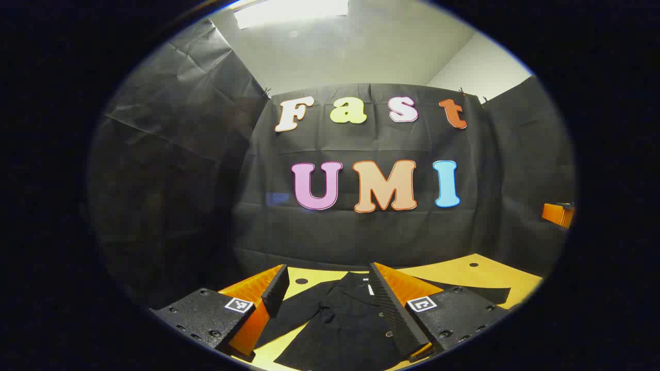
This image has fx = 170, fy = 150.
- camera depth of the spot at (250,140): 98.4 cm.
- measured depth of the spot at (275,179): 95.8 cm.
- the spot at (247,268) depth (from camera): 83.9 cm.
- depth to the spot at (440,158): 70.7 cm.
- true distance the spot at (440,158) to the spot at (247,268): 136.0 cm.
